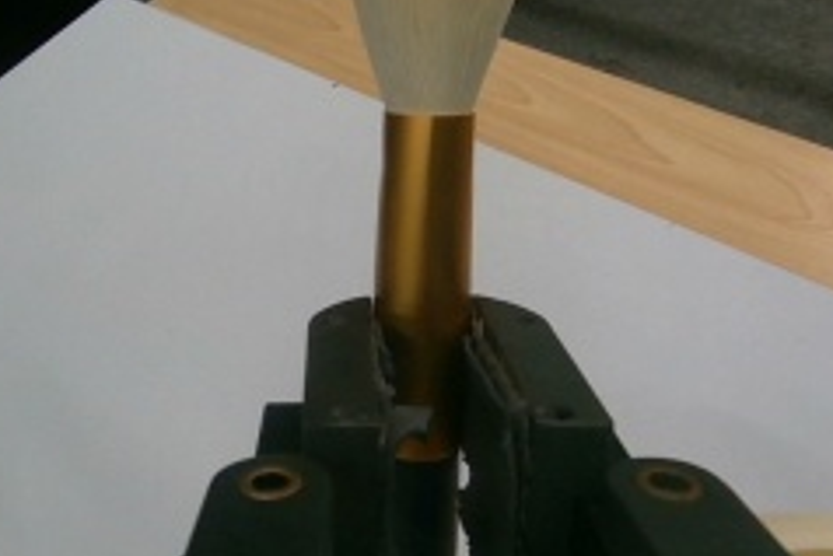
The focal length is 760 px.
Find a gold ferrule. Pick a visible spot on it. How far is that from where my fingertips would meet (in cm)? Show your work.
Where the fingertips would meet: at (412, 375), depth ~ 11.2 cm
Gold ferrule: at (421, 264), depth ~ 9.1 cm
Forward = object depth - fingertip depth = 9.1 - 11.2 = -2.1 cm
Right of the fingertips ~ -0.1 cm
Down from the fingertips ~ -1.5 cm
Total distance = sqrt(forward**2 + right**2 + down**2) = sqrt((-2.1)**2 + (-0.1)**2 + (-1.5)**2) = 2.6 cm
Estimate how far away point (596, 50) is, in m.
1.338
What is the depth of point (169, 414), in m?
0.330
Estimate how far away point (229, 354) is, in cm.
34.3
